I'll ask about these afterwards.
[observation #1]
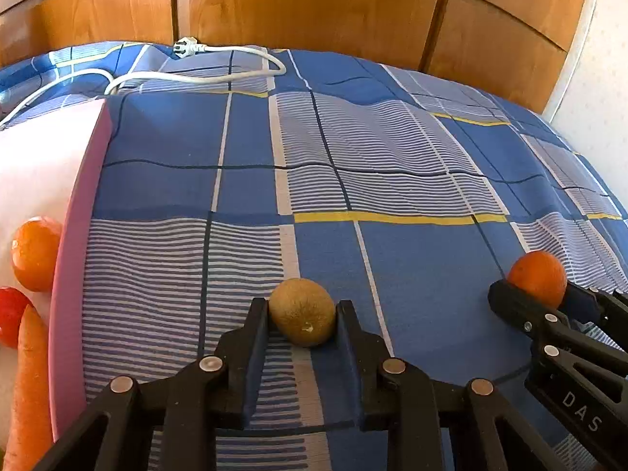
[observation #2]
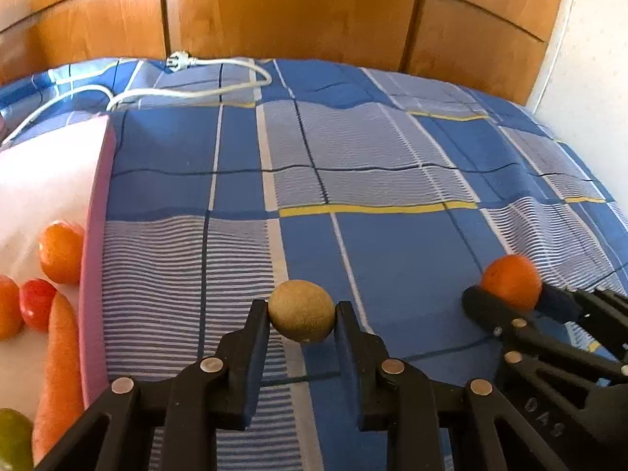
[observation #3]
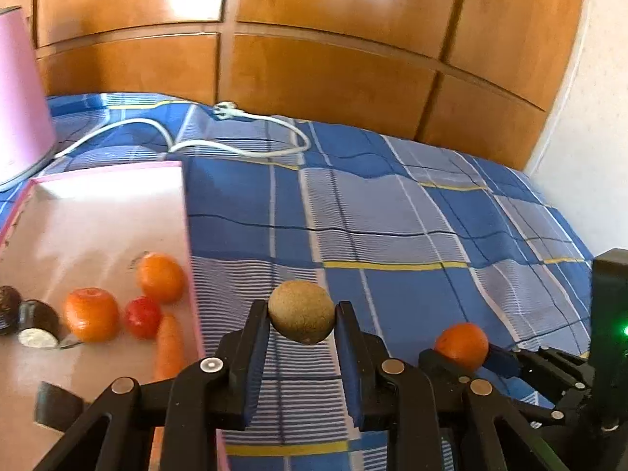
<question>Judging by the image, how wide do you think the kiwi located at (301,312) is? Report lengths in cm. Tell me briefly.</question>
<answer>The width of the kiwi located at (301,312) is 2.6 cm.</answer>
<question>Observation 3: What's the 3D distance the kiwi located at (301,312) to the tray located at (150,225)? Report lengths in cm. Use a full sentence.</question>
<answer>The actual distance between the kiwi located at (301,312) and the tray located at (150,225) is close to 20.1 cm.</answer>
